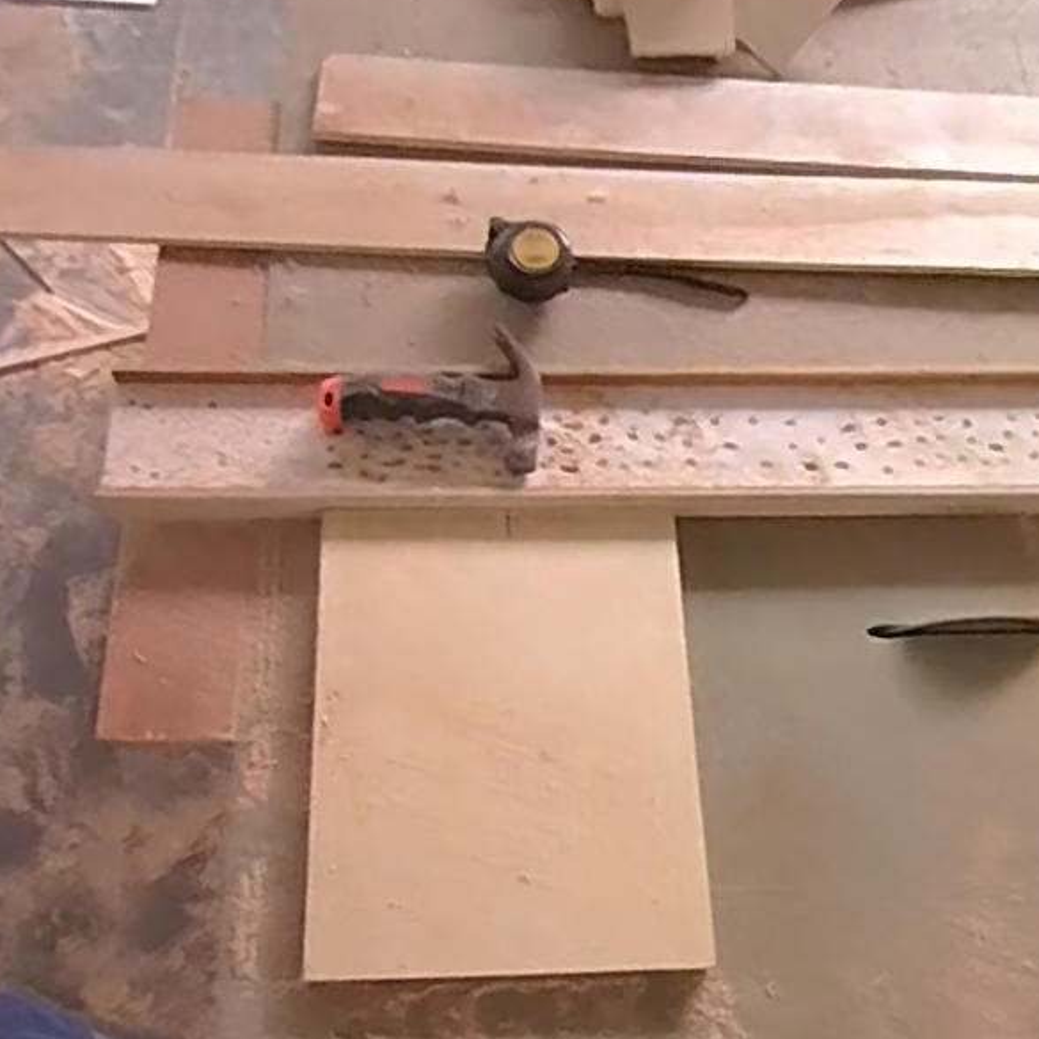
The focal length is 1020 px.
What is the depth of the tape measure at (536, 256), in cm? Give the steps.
Edges: (484, 262), (576, 262)
Actual size: about 7.3 cm
Size in pixels = 576 - 484 = 92 px
Depth = focal length * actual size / size in pixels = 1020 * 7.3 / 92 = 80.9 cm
